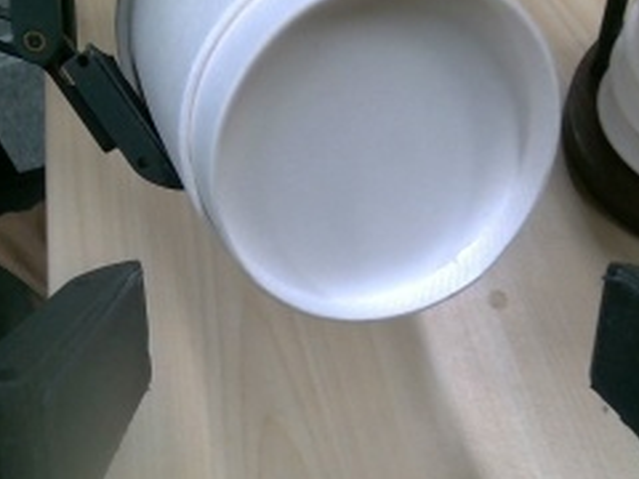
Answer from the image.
the spot at pixel (437,357) camera depth - 18.0 centimetres
true distance the spot at pixel (464,235) to the spot at pixel (270,158) - 4.0 centimetres
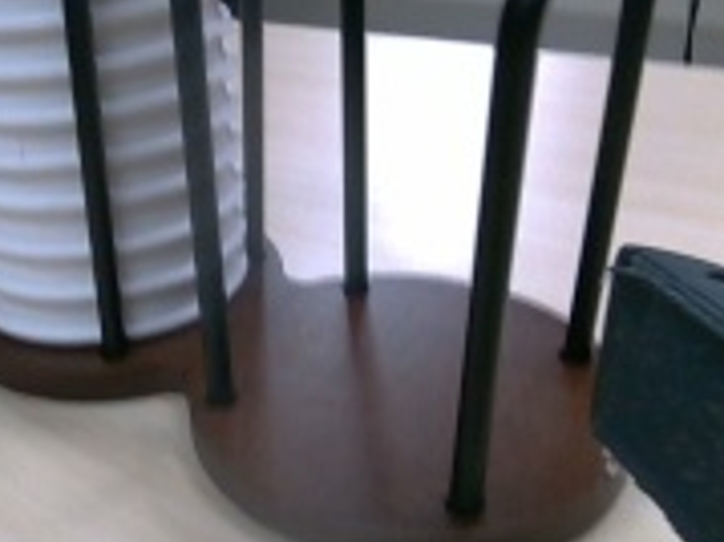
the spot at pixel (588,349) camera depth - 23.4 centimetres
true distance the spot at pixel (568,2) to the spot at pixel (588,349) - 138.0 centimetres
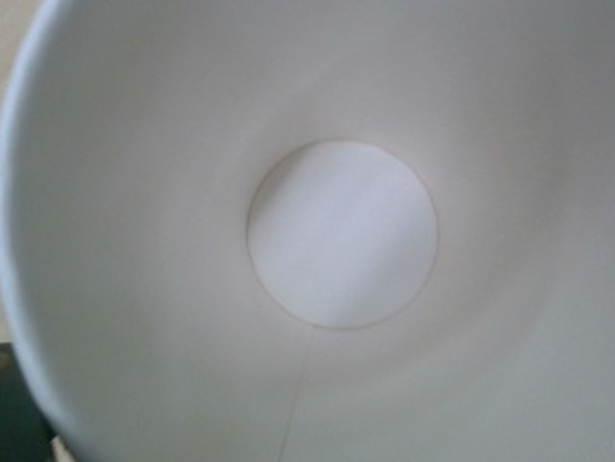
the spot at pixel (494,197) camera depth - 12.1 centimetres
true distance the spot at pixel (439,154) to the spot at pixel (475,256) - 3.3 centimetres
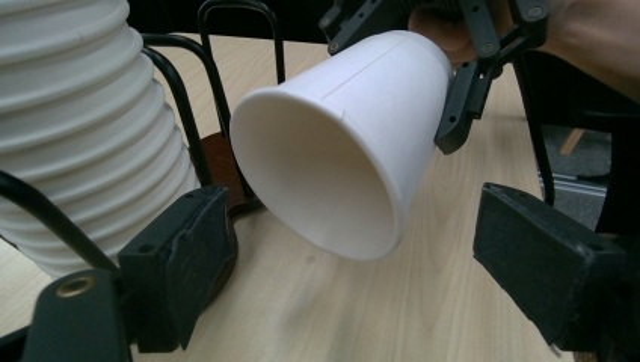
the spot at pixel (373,338) camera depth - 17.7 centimetres
true distance the spot at pixel (373,338) to the spot at pixel (414,237) - 7.8 centimetres
